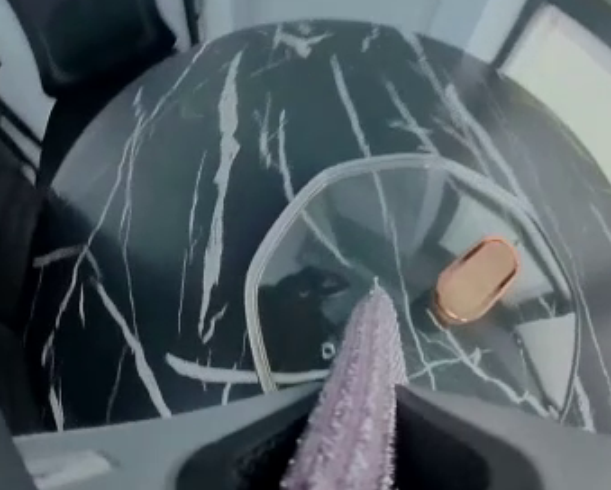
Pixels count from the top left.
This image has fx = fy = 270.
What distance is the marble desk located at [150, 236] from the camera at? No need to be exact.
24 cm

